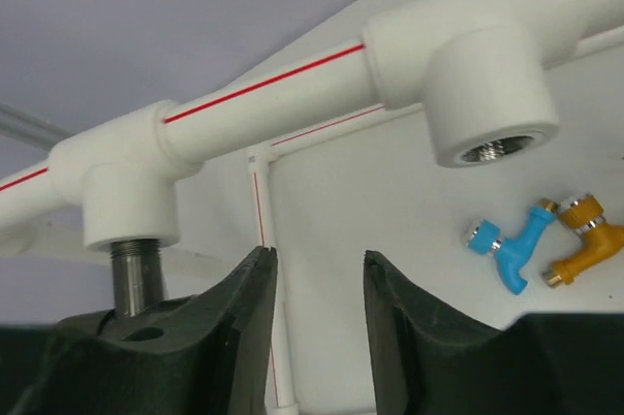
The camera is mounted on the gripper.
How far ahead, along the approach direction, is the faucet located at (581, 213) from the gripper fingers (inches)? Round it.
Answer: Roughly 7 in
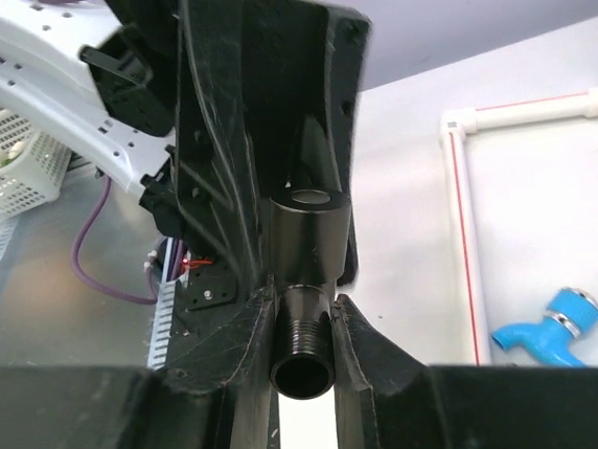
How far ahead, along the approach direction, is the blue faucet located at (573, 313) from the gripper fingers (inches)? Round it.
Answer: Roughly 4 in
